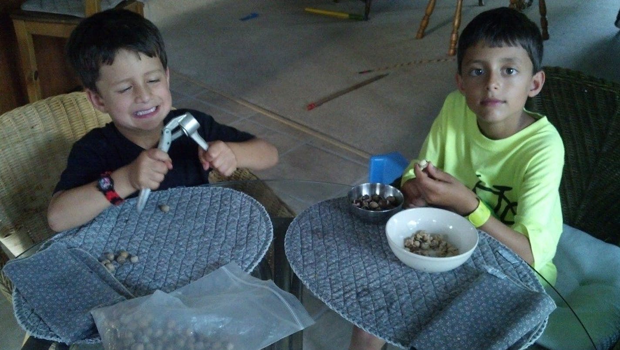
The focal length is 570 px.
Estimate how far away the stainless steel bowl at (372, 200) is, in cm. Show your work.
Edges: (348, 200), (403, 200)
Actual size: about 10.8 cm
Size in the image = 403 - 348 = 55 px
Depth = focal length * actual size / size in the image = 570 * 10.8 / 55 = 111.9 cm
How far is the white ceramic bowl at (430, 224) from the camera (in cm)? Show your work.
Edges: (386, 239), (479, 239)
Actual size: about 16.4 cm
Size in the image = 479 - 386 = 93 px
Depth = focal length * actual size / size in the image = 570 * 16.4 / 93 = 100.5 cm
